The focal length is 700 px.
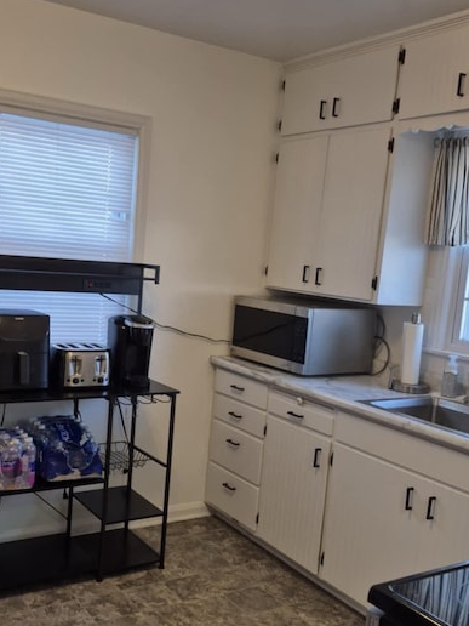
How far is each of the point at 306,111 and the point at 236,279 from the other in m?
0.95

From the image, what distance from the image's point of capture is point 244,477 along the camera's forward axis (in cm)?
357

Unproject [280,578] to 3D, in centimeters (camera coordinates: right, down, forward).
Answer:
(22, 124, 325)

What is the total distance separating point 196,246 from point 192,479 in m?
1.28

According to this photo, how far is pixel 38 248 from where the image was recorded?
3.23m

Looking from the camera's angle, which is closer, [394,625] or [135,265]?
[394,625]

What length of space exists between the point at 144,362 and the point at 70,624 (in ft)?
3.73

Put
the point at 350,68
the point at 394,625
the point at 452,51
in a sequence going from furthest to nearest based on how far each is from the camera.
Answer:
the point at 350,68
the point at 452,51
the point at 394,625

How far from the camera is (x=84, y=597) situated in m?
2.90

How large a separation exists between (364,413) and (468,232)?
99cm

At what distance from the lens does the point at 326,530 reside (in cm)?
304

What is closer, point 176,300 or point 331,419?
point 331,419

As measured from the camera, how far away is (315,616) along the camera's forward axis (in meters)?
2.91

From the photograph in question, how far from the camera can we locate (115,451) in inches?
139

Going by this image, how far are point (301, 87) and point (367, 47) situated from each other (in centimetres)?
50

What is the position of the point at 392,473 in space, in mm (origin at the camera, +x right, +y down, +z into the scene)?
(615, 629, 2736)

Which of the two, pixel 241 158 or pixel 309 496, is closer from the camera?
pixel 309 496

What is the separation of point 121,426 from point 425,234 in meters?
1.76

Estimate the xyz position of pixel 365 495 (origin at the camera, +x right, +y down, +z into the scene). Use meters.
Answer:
(0.53, 0.75, 2.85)

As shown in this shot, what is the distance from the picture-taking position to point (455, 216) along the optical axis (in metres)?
3.23

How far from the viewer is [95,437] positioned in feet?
11.3

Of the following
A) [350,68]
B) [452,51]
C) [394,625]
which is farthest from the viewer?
[350,68]

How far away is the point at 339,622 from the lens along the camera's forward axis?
113 inches
